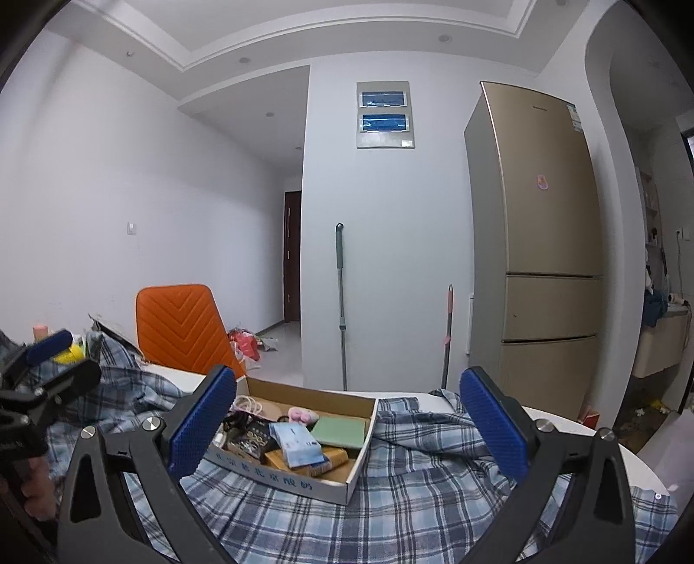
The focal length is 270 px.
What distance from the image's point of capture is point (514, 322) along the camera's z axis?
0.837 meters

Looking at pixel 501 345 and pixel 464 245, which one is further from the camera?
pixel 464 245

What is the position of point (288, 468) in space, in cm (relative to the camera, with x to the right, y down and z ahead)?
(-6.4, 19.7, 24.1)

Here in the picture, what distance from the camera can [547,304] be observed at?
0.797 meters

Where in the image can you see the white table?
(637, 469)

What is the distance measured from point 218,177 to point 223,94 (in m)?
0.992

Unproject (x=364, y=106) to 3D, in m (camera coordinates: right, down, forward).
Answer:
(0.112, -1.098, 1.326)

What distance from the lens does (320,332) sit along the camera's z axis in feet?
4.888

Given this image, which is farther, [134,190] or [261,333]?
[261,333]

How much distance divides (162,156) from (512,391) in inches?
107.92

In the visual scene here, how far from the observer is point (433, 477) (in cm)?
24.9

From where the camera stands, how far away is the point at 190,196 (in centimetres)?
205.3

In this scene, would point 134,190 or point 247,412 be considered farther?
point 134,190

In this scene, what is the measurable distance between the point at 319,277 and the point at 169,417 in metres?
1.405

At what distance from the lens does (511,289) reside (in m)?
0.831

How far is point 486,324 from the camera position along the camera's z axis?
1074 millimetres

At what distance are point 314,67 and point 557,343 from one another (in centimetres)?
211.5

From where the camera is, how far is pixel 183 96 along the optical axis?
1524 mm
